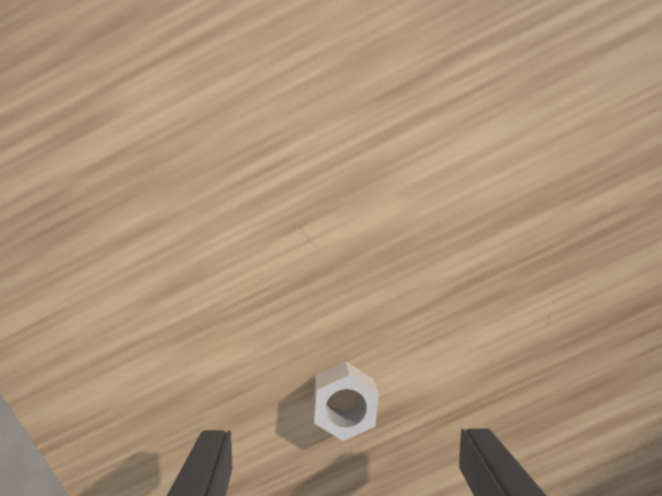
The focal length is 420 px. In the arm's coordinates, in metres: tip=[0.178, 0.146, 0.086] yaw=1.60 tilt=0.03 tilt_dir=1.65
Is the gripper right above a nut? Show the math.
Nut: at (350, 416)
Spot straight below the gripper: (337, 404)
Gap right in the image ~ 0.004 m
Gap up in the image ~ -0.002 m
Image right, in the arm's axes = (cos(yaw), sin(yaw)) = (cos(1.60), sin(1.60)) = (-0.029, 1.000)
Image up, in the arm's axes = (-sin(yaw), cos(yaw)) = (-1.000, -0.029)
Move = gap right * image right + gap up * image up = 0.004 * (-0.029, 1.000) + (-0.002) * (-1.000, -0.029) = (0.002, 0.004) m
Goal = tip + move = (0.178, 0.146) + (0.002, 0.004) = (0.180, 0.150) m
Length of the move = sqrt(0.002**2 + 0.004**2) = 0.004 m
Lined up (within 0.02 m)? 0.004 < 0.02, so yes
